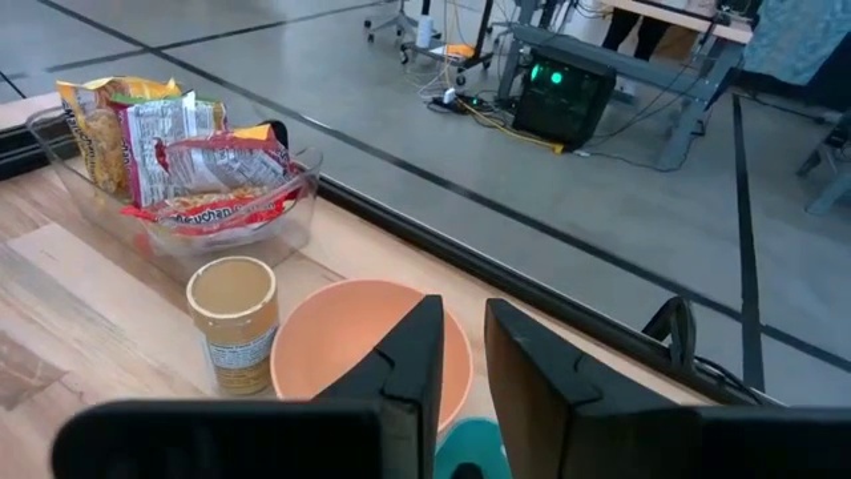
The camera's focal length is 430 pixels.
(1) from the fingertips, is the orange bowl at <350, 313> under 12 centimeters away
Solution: No
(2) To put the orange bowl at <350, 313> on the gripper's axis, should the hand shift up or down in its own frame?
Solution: Down
